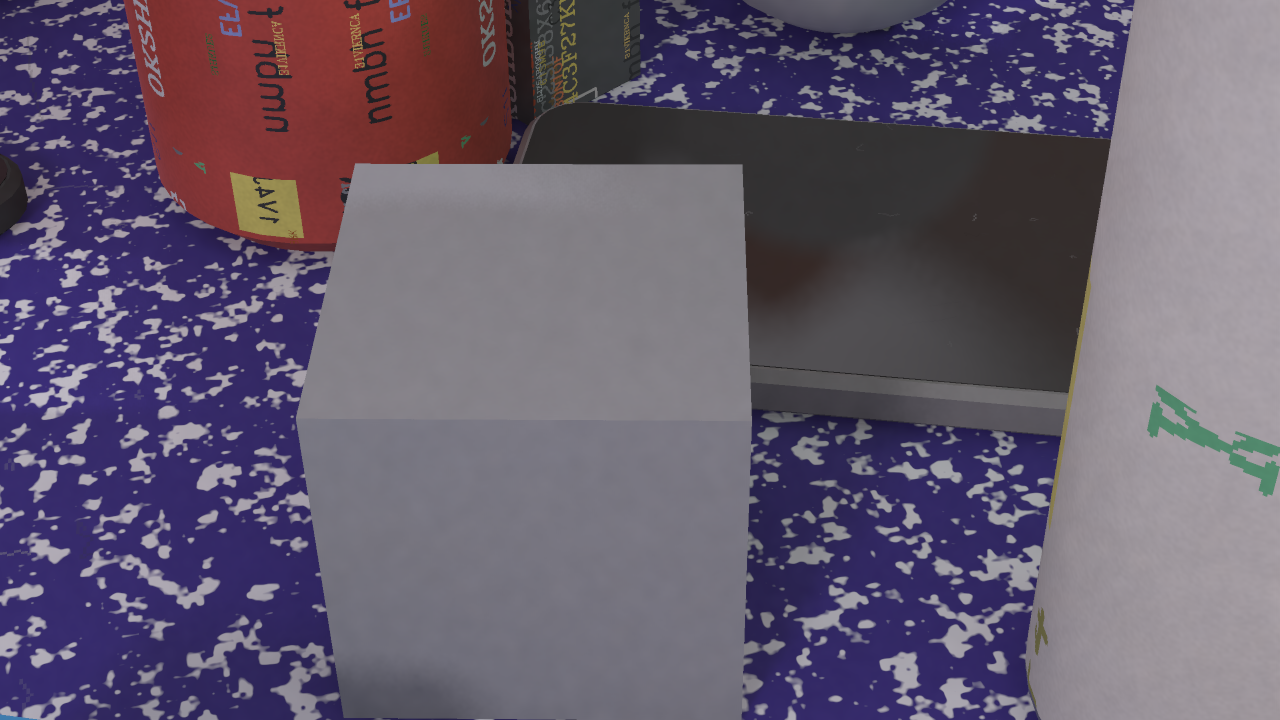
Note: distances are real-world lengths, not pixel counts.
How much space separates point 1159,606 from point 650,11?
0.21 metres

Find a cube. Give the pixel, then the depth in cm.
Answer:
(534, 442), 21.9 cm

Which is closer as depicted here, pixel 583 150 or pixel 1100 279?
pixel 1100 279

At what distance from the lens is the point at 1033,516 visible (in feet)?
0.91

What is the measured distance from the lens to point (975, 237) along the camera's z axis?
1.030 ft

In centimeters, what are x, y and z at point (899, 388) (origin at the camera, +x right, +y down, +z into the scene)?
(3.8, 0.4, 28.7)

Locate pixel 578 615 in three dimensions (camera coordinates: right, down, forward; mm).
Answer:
(-7, 31, 237)

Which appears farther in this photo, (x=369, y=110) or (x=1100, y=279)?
(x=369, y=110)

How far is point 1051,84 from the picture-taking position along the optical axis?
36.5 cm

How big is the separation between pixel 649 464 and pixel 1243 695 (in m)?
0.07

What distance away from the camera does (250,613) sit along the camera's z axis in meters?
0.26

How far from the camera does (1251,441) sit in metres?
0.19

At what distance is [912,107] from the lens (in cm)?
35.9

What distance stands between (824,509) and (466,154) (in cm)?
8.8

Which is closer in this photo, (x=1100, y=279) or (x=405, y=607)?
(x=1100, y=279)

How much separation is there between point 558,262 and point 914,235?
92mm

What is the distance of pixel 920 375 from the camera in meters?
0.29

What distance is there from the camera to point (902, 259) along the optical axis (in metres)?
0.31
